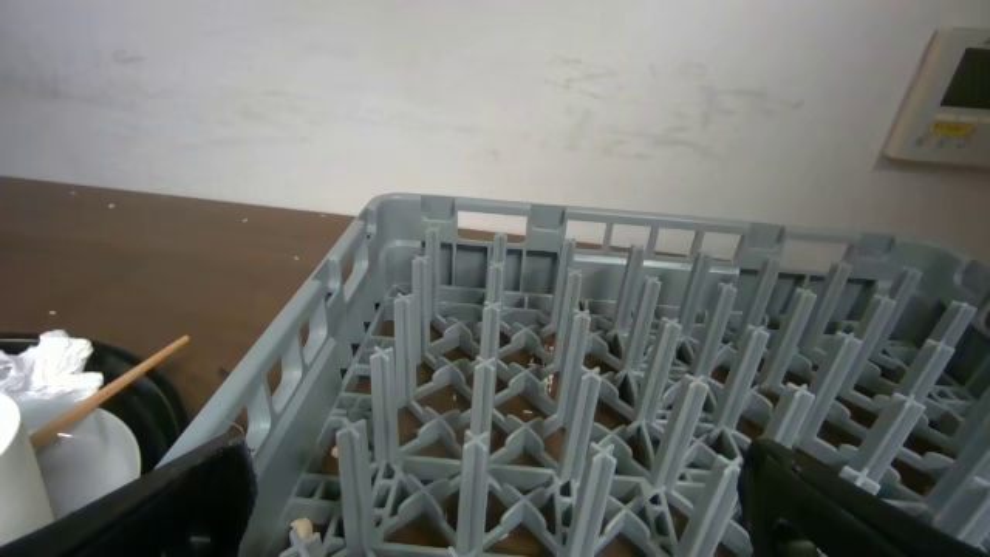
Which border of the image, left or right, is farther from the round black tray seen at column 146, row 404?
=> right
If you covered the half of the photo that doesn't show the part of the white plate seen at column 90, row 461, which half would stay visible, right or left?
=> left
